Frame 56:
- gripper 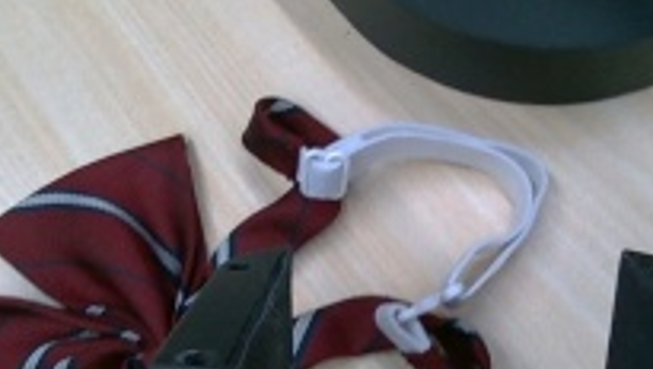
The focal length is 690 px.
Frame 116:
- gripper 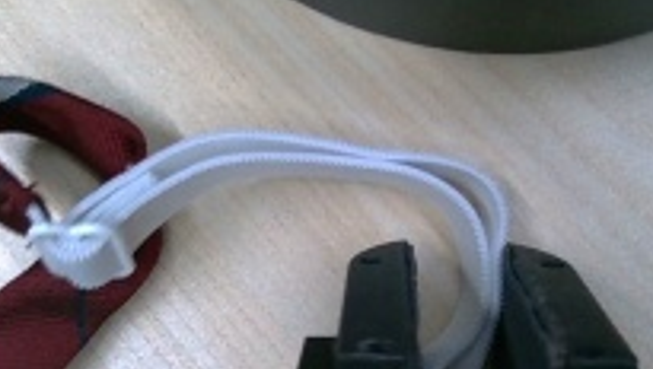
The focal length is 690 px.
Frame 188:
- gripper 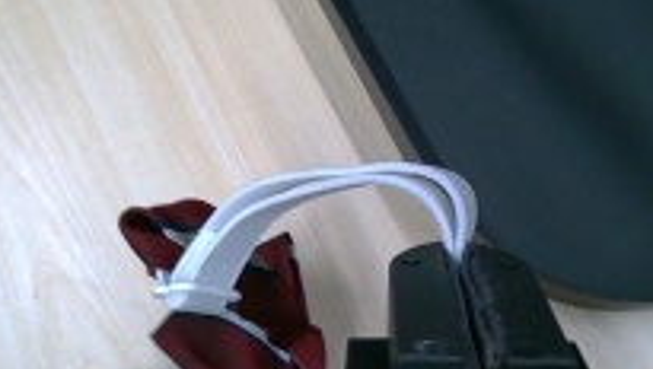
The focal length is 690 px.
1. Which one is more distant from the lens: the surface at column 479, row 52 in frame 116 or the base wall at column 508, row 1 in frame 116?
The surface at column 479, row 52 in frame 116, I'd say.
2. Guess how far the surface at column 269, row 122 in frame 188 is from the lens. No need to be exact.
Roughly 250 millimeters.
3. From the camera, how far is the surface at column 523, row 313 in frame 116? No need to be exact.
80 millimeters, roughly.
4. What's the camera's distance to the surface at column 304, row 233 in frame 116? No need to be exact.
Roughly 113 millimeters from the viewpoint.
